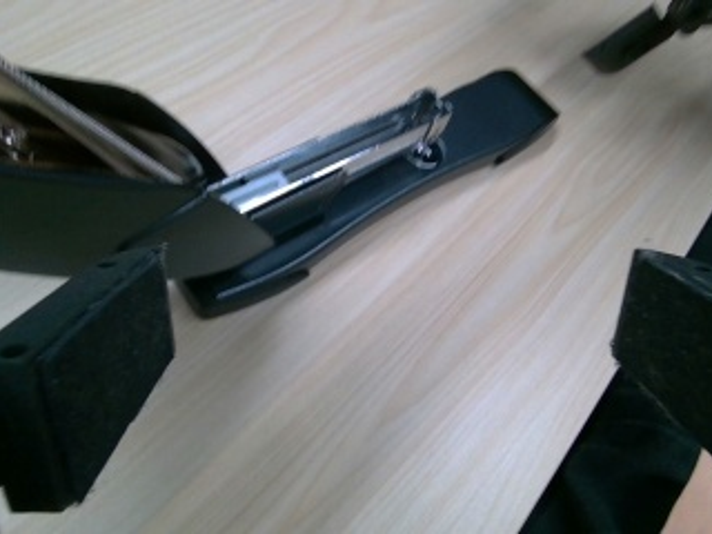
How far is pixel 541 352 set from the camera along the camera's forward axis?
228 millimetres

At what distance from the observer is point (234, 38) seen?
0.29 m

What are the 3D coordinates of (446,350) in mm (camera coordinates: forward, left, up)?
(219, -41, -38)

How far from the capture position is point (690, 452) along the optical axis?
0.21m

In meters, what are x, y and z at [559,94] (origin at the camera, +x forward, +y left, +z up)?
(0.318, -0.135, 0.114)

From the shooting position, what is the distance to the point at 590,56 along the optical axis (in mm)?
344

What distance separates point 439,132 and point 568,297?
0.11 meters

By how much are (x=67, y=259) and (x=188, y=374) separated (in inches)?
3.43

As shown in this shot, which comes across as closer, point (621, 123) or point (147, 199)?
point (147, 199)

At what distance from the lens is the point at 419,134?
0.23 metres

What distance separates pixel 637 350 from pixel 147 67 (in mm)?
270

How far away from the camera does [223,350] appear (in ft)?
0.66

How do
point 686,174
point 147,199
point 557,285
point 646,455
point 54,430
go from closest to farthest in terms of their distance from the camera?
point 54,430 < point 147,199 < point 646,455 < point 557,285 < point 686,174

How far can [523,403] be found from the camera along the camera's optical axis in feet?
0.70

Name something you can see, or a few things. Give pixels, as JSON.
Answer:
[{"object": "stapler", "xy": [379, 167]}]

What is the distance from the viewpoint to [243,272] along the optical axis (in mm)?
201

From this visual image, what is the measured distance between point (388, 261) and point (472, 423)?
0.08 m

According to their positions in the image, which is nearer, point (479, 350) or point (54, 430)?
point (54, 430)
